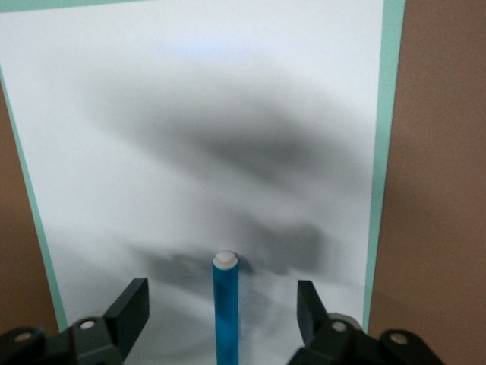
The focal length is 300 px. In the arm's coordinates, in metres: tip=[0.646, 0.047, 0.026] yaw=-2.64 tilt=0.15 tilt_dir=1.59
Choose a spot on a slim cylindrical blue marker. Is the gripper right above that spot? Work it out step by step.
Slim cylindrical blue marker: at (225, 304)
Spot straight below the gripper: (228, 275)
Error right in the image ≈ -0.003 m
Error up in the image ≈ -0.020 m
Image right, in the arm's axes = (cos(yaw), sin(yaw)) = (cos(-2.64), sin(-2.64)) = (-0.877, -0.481)
Image up, in the arm's axes = (-sin(yaw), cos(yaw)) = (0.481, -0.877)
Move = error right × image right + error up × image up = -0.003 × (-0.877, -0.481) + (-0.020) × (0.481, -0.877) = (-0.007, 0.019) m
Goal = tip + move = (0.646, 0.047) + (-0.007, 0.019) = (0.639, 0.066) m
Distance to move = √((-0.007)² + 0.019²) = 0.02025 m
Lined up (within 0.02 m)? 0.02025 ≥ 0.02, so no
